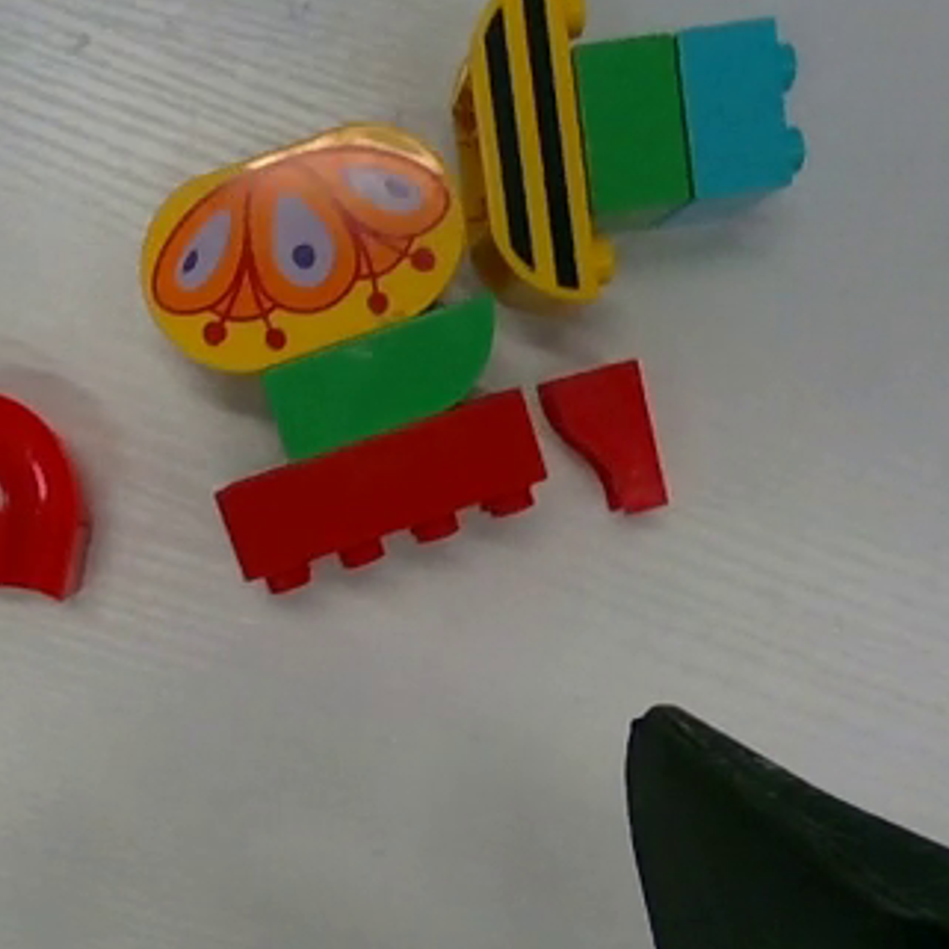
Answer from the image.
- With x growing to the right, is centre_x minus the green brick at column 625, row 81's x greater than zero?
- No
- If this photo were cut into a left photo and a right photo, which one, left or right, would the green brick at column 625, row 81 mostly fit into?
- Right
